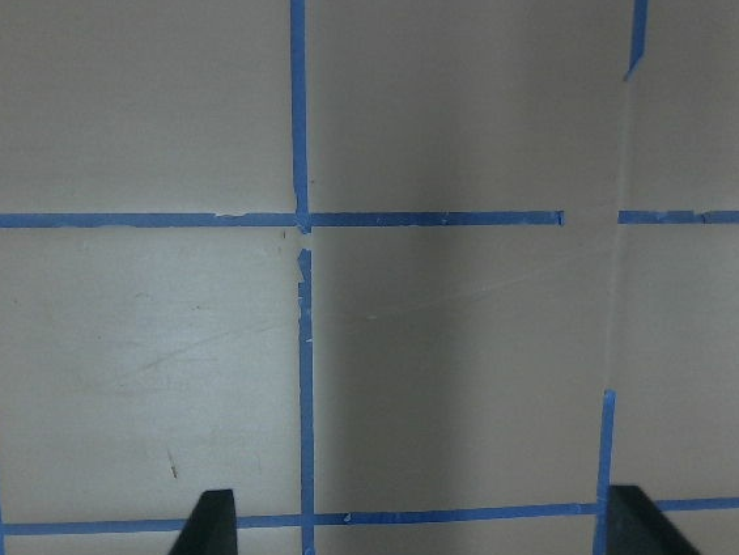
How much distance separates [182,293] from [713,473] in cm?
45.1

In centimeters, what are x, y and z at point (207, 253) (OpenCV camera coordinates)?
(-11.8, -1.8, 44.2)

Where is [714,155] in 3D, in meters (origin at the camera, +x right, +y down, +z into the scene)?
(0.259, -0.092, 0.454)

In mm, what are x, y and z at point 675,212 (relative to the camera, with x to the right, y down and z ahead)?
(232, -49, 459)

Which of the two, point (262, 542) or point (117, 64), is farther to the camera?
point (262, 542)

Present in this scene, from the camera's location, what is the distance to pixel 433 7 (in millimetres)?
423

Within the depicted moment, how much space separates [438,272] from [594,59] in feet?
0.62

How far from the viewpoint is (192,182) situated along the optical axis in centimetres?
43.2

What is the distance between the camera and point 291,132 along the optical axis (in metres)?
0.43

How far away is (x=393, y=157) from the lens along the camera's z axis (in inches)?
17.28

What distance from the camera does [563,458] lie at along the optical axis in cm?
48.7

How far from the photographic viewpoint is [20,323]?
44.1 centimetres

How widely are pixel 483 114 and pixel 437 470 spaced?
27.6 centimetres

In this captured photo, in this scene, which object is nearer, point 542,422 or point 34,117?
point 34,117

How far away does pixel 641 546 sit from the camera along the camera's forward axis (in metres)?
0.12

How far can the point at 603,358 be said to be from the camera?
475 mm

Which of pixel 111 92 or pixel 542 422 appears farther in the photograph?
pixel 542 422

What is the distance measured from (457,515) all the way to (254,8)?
0.41 m

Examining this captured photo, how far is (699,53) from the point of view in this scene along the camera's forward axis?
44.1 cm

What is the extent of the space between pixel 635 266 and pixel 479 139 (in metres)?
0.16

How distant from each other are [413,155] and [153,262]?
0.669ft
